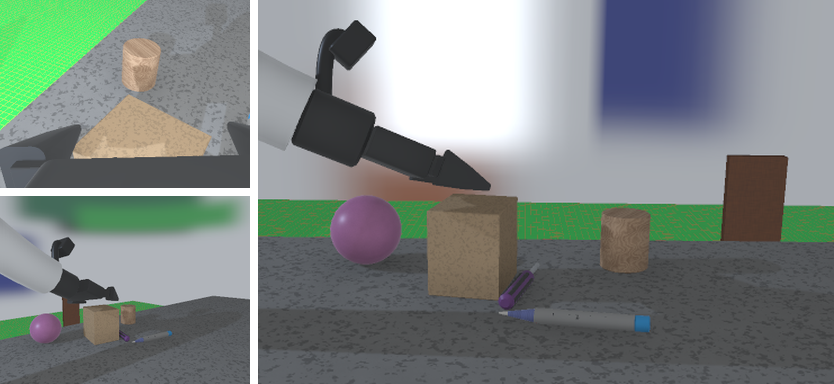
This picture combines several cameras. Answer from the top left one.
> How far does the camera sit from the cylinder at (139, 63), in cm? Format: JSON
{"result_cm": 28.1}
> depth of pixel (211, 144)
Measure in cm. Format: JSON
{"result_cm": 25.1}
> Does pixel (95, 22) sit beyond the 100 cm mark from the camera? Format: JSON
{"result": true}
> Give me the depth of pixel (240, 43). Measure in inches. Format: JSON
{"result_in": 17.3}
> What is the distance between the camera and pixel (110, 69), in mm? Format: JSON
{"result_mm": 349}
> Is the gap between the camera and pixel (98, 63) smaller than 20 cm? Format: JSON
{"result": false}
